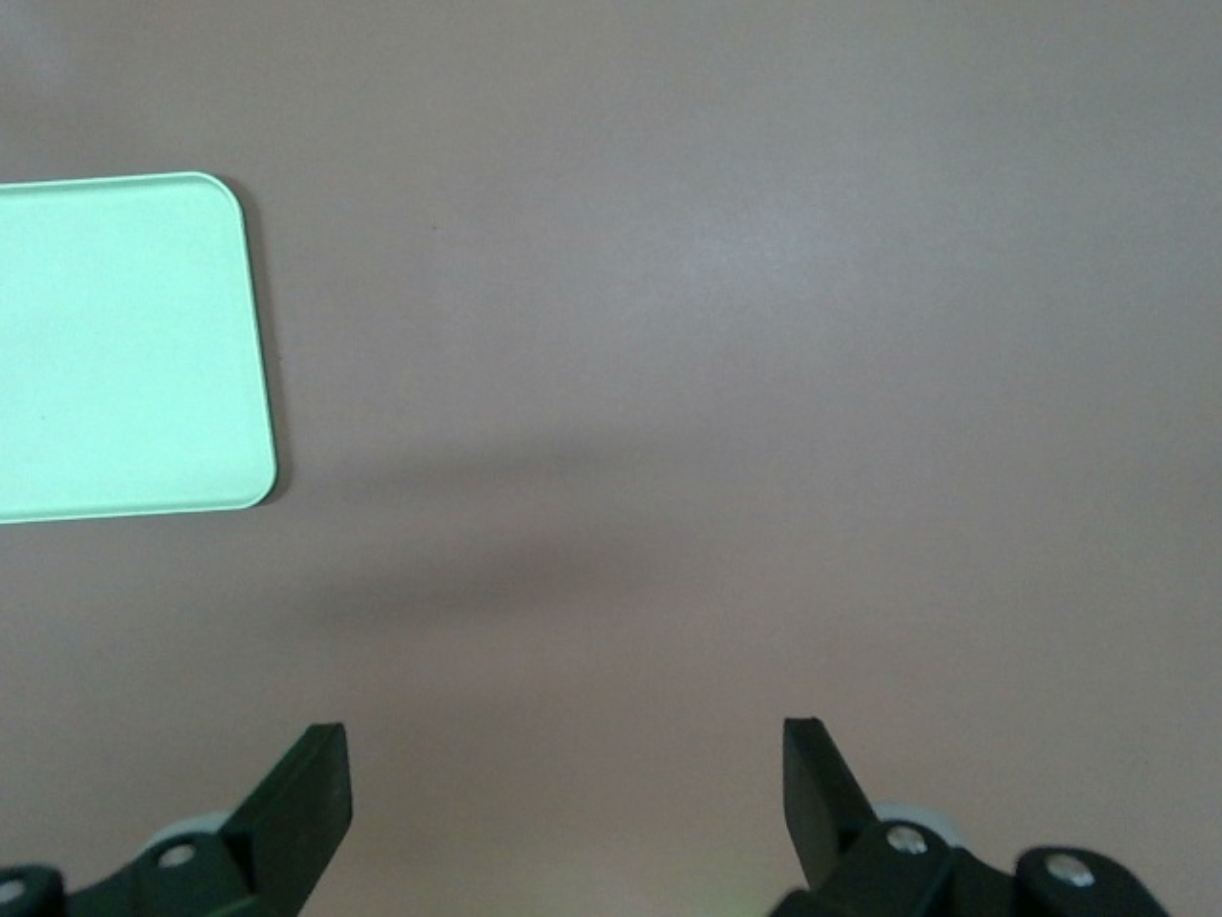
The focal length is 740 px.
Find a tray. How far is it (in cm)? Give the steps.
Pixel: (134, 392)
Opposite edges: (118, 178), (139, 512)
Apparent size = sqrt((139 - 118)**2 + (512 - 178)**2) = 335 px
True size ~ 26.6 cm
Distance from the camera = focal length * true size / apparent size = 740 * 26.6 / 335 = 58.8 cm
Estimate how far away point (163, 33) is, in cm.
55.7
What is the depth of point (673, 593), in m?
0.618
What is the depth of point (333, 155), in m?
0.569
